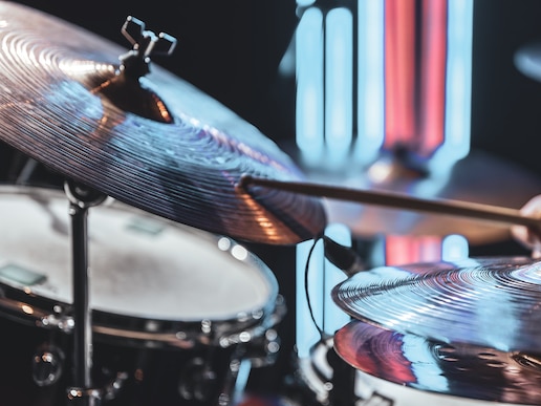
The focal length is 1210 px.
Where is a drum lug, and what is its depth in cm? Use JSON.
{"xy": [197, 380], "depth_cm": 122.6}
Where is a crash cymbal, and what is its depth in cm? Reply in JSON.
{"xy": [446, 186], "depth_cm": 178.4}
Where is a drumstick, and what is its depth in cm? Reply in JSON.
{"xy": [431, 207], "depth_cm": 117.7}
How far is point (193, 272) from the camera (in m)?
1.336
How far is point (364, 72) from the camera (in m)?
2.351
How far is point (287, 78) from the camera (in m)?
2.256
